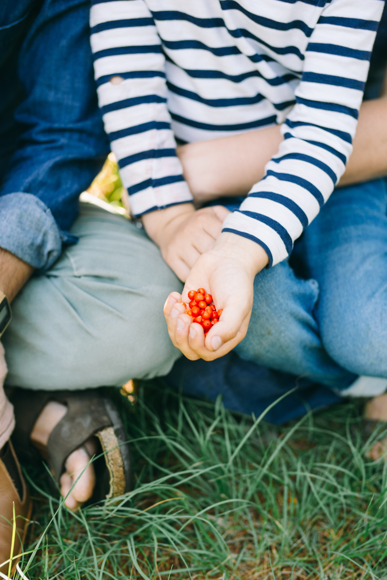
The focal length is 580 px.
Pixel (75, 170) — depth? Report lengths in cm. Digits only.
62.1
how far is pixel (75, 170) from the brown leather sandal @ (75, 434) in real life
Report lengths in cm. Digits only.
27.5
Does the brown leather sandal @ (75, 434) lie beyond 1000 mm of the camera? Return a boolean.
False
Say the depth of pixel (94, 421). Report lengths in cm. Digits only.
56.4
